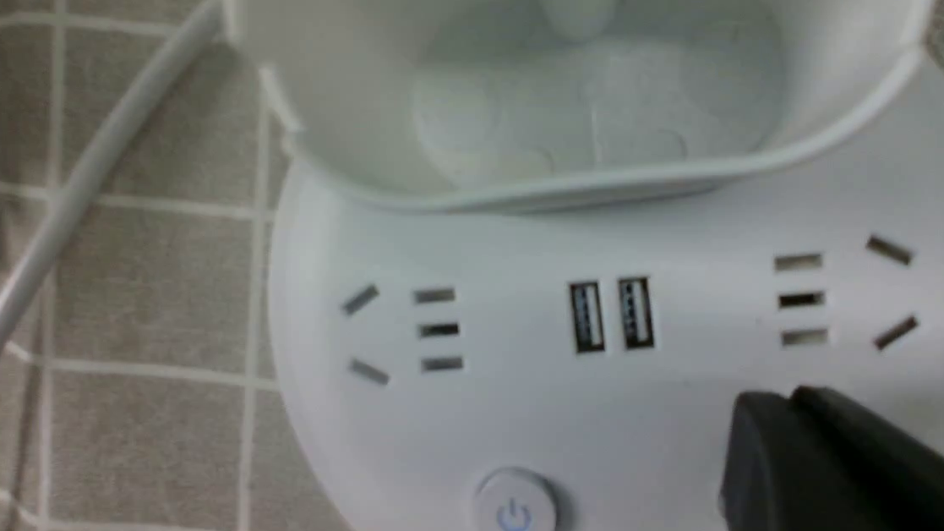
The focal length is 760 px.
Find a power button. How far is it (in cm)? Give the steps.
Position in the image: (515, 511)
Edges: (474, 504), (554, 504)
Size in the image = 554 - 474 = 80 px
Actual size ~ 1.4 cm
Depth = focal length * actual size / size in the image = 760 * 1.4 / 80 = 13.3 cm
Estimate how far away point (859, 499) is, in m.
0.082
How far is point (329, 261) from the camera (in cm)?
14.0
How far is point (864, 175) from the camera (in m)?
0.124
